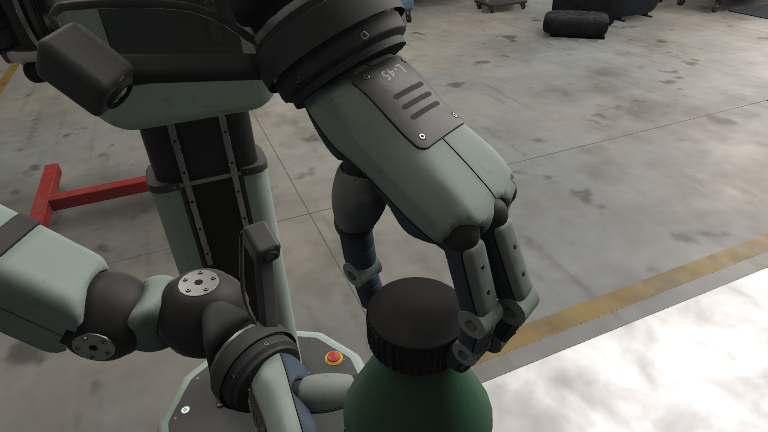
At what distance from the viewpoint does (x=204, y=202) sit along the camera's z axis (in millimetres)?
906

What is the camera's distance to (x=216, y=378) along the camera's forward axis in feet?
1.09

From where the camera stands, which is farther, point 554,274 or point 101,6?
point 554,274

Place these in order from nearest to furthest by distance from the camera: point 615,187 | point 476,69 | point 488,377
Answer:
point 488,377 → point 615,187 → point 476,69

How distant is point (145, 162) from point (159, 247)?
89.4 cm

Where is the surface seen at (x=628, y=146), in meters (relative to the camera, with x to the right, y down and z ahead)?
(1.392, -0.396, 2.811)

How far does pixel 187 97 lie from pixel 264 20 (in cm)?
48.6

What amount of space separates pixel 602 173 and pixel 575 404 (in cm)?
237.9

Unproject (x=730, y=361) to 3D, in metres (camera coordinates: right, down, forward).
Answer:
(0.321, 0.135, 0.458)

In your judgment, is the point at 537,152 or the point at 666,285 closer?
the point at 666,285

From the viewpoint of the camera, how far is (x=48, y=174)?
8.021ft

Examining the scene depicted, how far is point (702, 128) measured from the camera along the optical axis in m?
2.98

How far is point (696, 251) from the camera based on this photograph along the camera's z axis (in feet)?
6.60

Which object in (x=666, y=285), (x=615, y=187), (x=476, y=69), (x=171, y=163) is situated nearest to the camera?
(x=171, y=163)

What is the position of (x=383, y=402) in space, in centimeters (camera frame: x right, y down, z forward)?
(0.0, 9.3, 24.5)

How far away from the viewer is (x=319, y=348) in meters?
1.32

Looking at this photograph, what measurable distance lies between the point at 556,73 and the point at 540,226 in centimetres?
218.1

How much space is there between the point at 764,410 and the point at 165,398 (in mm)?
1513

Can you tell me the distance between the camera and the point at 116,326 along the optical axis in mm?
360

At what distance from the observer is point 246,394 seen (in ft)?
1.10

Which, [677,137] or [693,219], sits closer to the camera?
[693,219]

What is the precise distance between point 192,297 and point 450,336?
0.732 ft

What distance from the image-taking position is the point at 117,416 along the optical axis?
1451 millimetres
